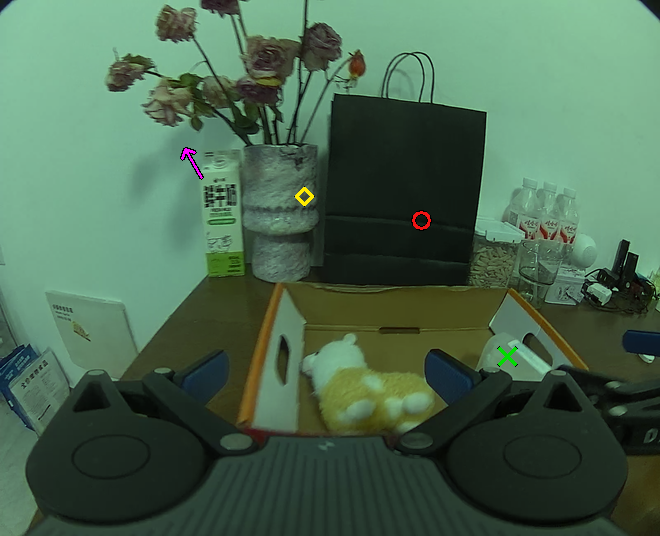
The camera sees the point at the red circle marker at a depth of 49.0 cm.
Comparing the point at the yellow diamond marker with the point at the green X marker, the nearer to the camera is the point at the green X marker.
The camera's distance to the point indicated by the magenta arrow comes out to 57.4 cm.
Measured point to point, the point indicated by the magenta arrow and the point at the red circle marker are 50.3 cm apart.
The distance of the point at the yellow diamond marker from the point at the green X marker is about 38.2 cm.
